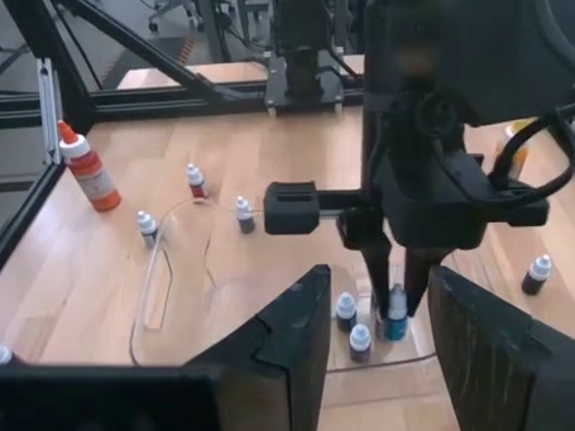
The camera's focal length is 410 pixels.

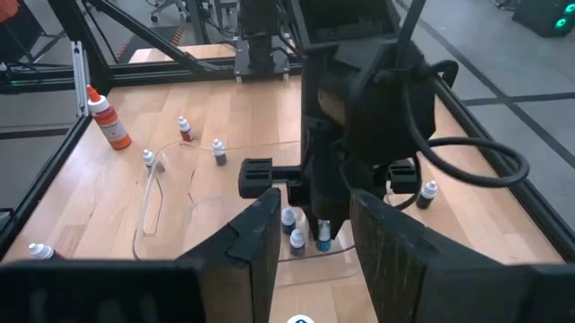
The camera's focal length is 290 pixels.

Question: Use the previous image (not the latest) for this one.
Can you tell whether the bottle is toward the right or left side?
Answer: Left.

